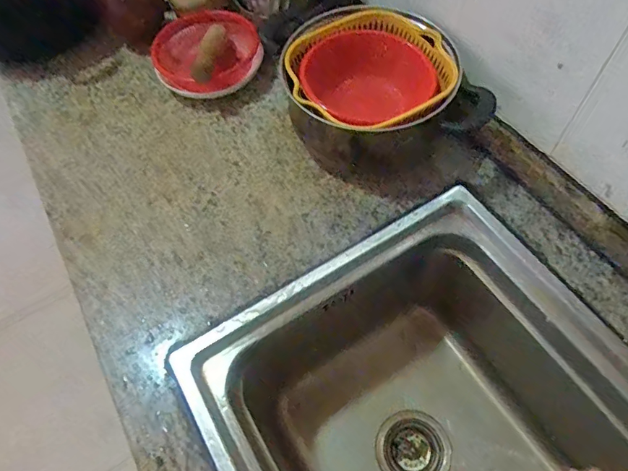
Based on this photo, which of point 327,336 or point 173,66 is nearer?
point 327,336

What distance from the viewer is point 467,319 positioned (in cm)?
69.3

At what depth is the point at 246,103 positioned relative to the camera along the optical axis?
733 millimetres

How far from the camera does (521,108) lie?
56.2cm

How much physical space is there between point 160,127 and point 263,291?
0.35m

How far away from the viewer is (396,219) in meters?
0.60

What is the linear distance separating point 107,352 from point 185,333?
0.320ft

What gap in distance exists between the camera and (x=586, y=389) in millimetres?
488

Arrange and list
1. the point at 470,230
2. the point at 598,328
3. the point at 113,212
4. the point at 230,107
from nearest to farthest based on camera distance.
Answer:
the point at 598,328, the point at 470,230, the point at 113,212, the point at 230,107

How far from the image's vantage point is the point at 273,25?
2.361 ft

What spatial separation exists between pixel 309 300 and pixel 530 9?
0.43 metres

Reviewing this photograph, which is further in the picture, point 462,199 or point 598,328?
point 462,199

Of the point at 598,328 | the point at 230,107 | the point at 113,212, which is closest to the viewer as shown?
the point at 598,328

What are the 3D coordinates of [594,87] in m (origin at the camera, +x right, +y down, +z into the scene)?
(0.304, -0.160, 0.478)

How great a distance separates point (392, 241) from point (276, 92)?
1.095ft

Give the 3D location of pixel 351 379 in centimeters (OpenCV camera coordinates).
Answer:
(5.8, 22.5, 68.1)

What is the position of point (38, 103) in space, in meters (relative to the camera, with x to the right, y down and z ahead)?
(-0.493, -0.236, 0.795)

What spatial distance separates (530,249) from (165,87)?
628 mm

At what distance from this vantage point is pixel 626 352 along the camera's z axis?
1.567 ft

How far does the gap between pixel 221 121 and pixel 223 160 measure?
0.277 feet

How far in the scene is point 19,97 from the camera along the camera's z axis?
2.540 feet

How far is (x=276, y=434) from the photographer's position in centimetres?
63.1
